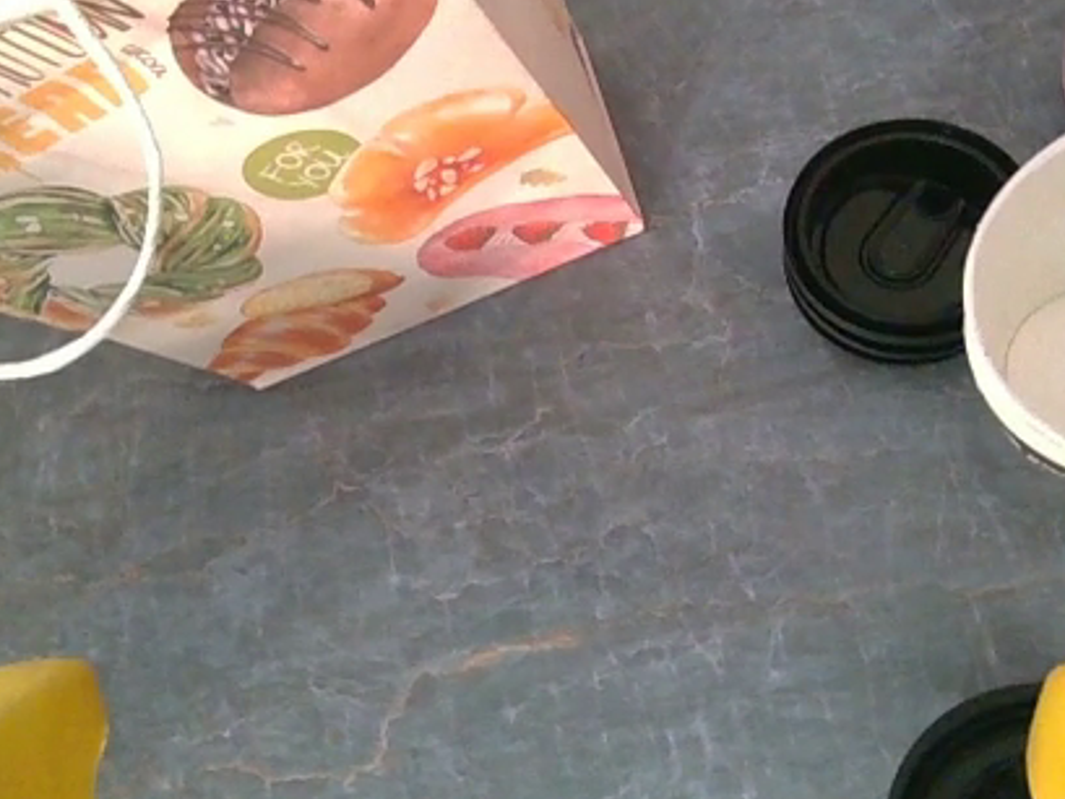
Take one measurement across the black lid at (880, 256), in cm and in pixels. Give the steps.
Actual size ≈ 9.0 cm
Opposite edges: (852, 350), (921, 121)
Size in pixels = √((921 - 852)² + (350 - 121)²) = 239 px
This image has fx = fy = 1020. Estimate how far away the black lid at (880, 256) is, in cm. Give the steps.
Distance = focal length · actual size / size in pixels = 1020 · 9.0 / 239 = 38.4 cm
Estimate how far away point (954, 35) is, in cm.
42.9
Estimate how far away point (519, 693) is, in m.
0.423
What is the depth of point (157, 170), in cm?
25.1
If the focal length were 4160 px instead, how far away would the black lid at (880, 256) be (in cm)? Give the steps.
Distance = focal length · actual size / size in pixels = 4160 · 9.0 / 239 = 156.7 cm
